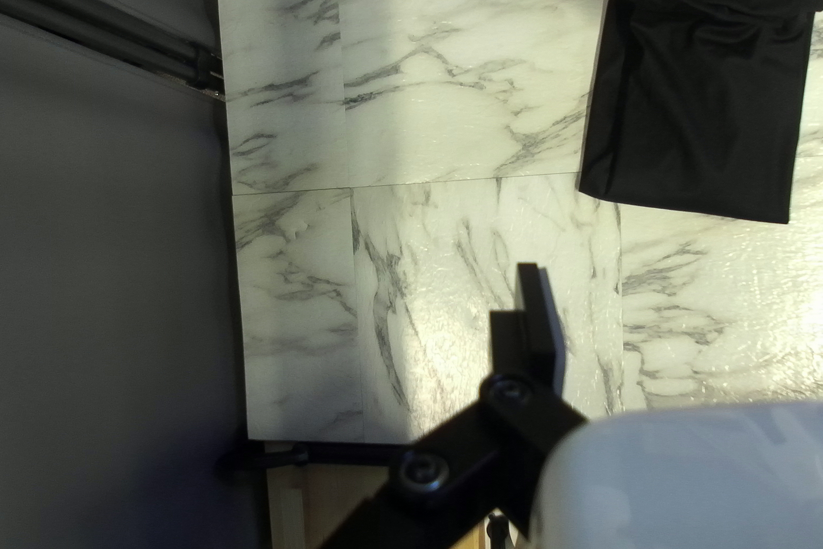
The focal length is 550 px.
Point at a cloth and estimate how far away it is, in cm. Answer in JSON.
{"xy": [696, 99], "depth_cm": 54.6}
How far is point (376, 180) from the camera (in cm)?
64.0
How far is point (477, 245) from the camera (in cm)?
62.2
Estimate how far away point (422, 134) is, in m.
0.624
